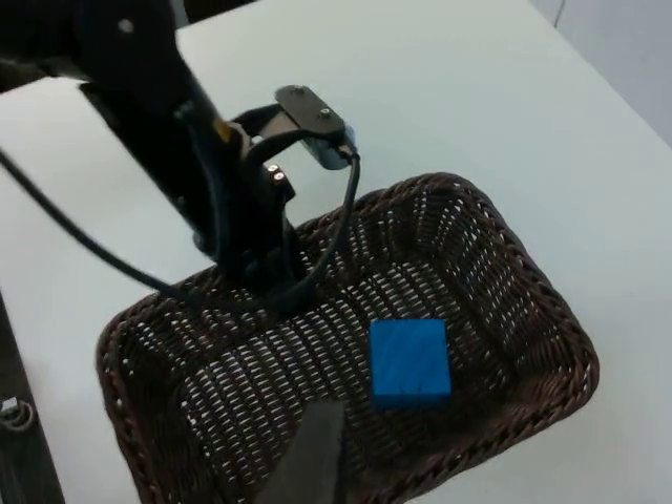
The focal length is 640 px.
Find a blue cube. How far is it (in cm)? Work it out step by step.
Position in the image: (410, 362)
Edges: (369, 364), (448, 361)
Size in the image = √((448 − 369)² + (364 − 361)²) = 79 px
Real size ≈ 5.5 cm
Depth = focal length × real size ÷ size in the image = 640 × 5.5 ÷ 79 = 44.6 cm
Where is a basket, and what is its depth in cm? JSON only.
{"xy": [572, 352], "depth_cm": 44.1}
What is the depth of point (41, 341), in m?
0.603
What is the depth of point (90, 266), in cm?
64.1
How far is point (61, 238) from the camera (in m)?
0.656
